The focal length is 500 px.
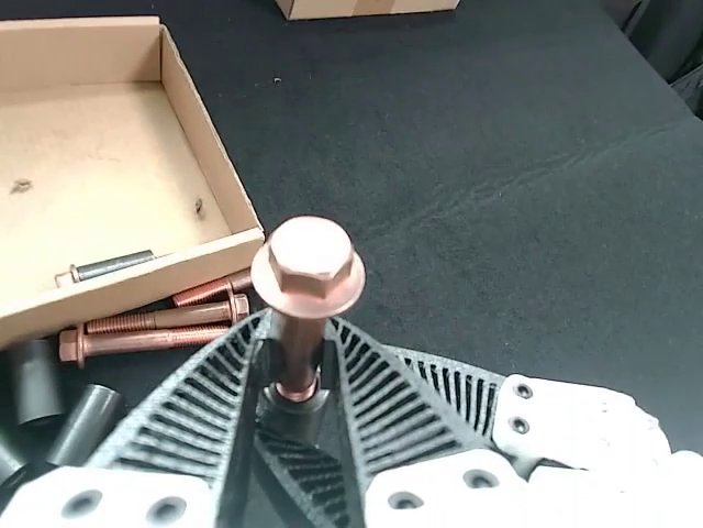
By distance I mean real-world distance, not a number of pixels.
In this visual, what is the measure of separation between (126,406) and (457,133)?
269 mm

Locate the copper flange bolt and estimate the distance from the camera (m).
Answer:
(309,271), 0.094 m

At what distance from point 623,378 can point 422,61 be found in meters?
0.258

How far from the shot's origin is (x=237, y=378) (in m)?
0.103

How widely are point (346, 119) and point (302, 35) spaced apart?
7.2cm

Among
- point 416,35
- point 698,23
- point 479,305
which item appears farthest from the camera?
point 698,23

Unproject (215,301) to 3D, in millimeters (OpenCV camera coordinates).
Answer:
(-64, 23, 255)

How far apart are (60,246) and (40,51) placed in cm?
10.8

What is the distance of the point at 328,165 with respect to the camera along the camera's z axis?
307 millimetres

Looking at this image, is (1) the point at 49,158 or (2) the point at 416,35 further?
(2) the point at 416,35

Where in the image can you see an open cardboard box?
(203, 132)

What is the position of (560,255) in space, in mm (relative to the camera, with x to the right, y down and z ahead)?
(148, -1, 338)

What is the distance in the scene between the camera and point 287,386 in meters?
0.130

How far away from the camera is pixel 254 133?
0.299 meters

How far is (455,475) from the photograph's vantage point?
0.252 ft

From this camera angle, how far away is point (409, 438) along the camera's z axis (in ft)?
0.287

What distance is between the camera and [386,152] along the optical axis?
12.83 inches

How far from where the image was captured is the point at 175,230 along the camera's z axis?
260mm

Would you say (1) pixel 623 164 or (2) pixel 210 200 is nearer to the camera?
(2) pixel 210 200
